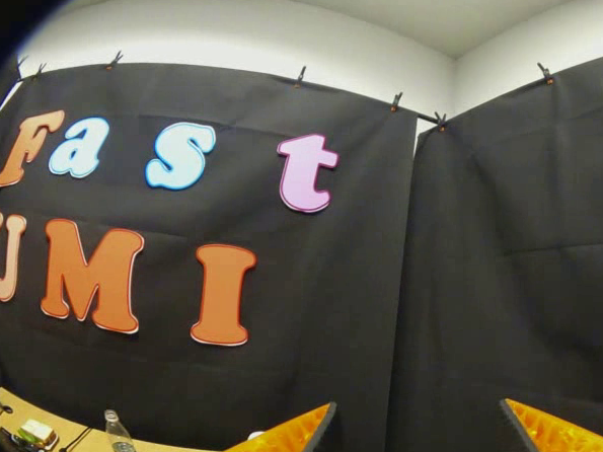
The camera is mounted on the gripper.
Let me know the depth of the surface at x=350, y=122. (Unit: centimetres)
103.9 cm
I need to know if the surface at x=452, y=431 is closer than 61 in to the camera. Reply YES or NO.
YES
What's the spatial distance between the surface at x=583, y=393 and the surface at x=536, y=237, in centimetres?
40.3 cm
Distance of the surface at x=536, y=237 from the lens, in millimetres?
602 mm
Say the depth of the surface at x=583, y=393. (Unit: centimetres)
37.8 cm
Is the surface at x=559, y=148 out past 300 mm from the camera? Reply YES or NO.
YES
